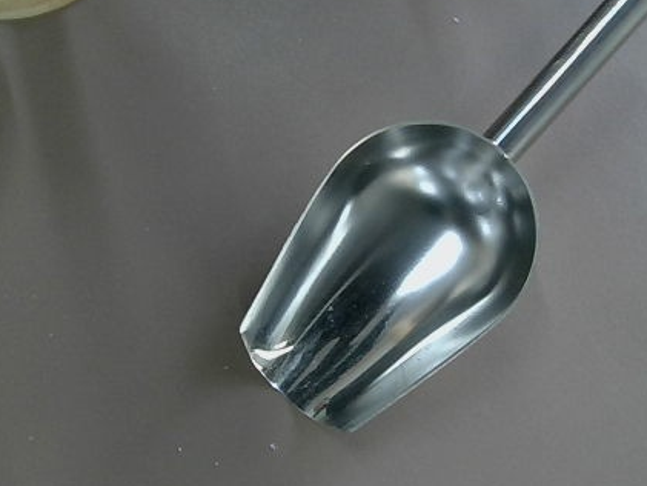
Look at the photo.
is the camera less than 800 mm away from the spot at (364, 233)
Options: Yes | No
Yes
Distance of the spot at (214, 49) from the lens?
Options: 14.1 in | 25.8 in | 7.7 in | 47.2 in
14.1 in
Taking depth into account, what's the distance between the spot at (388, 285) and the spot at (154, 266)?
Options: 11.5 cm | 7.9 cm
11.5 cm
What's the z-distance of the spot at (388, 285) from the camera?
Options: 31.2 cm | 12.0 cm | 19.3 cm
31.2 cm
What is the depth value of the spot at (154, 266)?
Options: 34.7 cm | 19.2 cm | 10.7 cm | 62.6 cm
34.7 cm
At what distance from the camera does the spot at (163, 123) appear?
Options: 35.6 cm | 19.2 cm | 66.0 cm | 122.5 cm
35.6 cm
